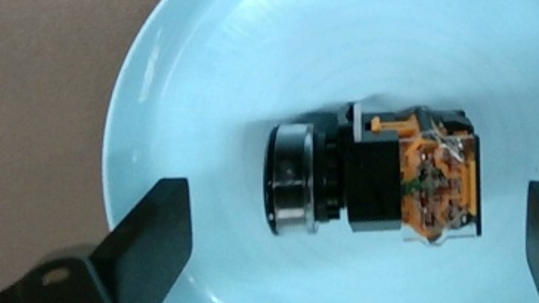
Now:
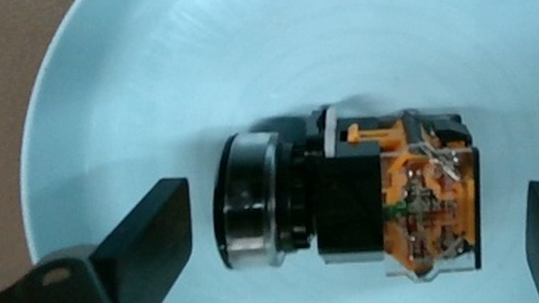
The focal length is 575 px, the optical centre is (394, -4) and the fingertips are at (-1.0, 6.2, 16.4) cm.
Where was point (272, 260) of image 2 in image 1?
[310, 228]
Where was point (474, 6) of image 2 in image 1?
[475, 20]
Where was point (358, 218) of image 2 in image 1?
[380, 192]
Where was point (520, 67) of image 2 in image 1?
[514, 71]
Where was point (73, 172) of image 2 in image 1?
[142, 158]
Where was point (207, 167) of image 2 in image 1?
[254, 152]
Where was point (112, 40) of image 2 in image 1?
[176, 48]
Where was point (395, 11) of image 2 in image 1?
[409, 23]
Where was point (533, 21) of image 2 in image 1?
[525, 33]
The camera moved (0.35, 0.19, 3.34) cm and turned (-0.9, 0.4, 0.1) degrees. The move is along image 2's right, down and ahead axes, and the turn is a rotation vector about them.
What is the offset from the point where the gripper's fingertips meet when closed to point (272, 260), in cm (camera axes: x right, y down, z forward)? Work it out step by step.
Match in image 1: (310, 228)
Lens distortion: small
Without the rotation = (310, 228) rotated by (0.9, -0.4, -0.1) degrees = (307, 218)
Shift in y = 218 - 260 = -42 px
Pixels from centre = 218 - (-4) = 222 px
Depth = (focal length × move down - pixels from centre × move ahead) / shift = (575 × 0.19 - 222 × 3.34) / (-42) = (109.25 - 741.48) / (-42) = -632.23 / (-42) = 15.1 cm
Right of the camera = (x - centre x) × depth / focal length = (272 - 394) × 15.1 / 575 = -3.2 cm
Down from the camera = (y - centre y) × depth / focal length = (260 - (-4)) × 15.1 / 575 = 6.9 cm
From the fingertips = (right, down, depth) - fingertips = (-3.2, 6.9, 15.1) - (-1.0, 6.2, 16.4) = (-2.2, 0.7, -1.3) cm
Would closing now pinch that exact spot? maybe
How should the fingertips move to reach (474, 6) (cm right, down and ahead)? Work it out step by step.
Match in image 1: (475, 20)
Lens distortion: small
Without the rotation = (475, 20) rotated by (0.9, -0.4, -0.1) degrees = (471, 11)
Shift in y = 11 - 6 = 5 px, too small to triangulate
Depth ≈ 16.1 cm
Right of the camera = (x - centre x) × depth / focal length = (474 - 394) × 16.1 / 575 = 2.2 cm
Down from the camera = (y - centre y) × depth / focal length = (6 - (-4)) × 16.1 / 575 = 0.3 cm
From the fingertips = (right, down, depth) - fingertips = (2.2, 0.3, 16.1) - (-1.0, 6.2, 16.4) = (3.2, -5.9, -0.3) cm
Would closing now pinch that exact spot? no
